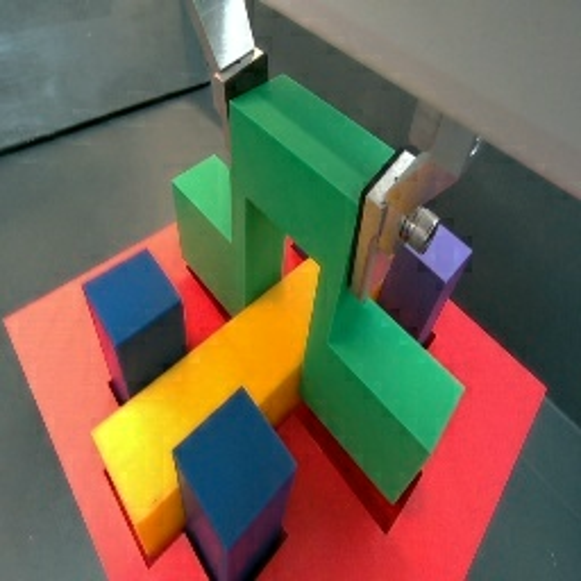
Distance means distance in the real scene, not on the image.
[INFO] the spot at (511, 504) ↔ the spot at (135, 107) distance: 0.471 m
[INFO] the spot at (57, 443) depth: 0.164 m
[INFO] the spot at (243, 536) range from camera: 0.108 m
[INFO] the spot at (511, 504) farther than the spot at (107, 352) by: 0.077 m
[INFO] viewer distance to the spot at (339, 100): 0.360 m
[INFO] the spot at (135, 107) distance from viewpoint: 0.426 m
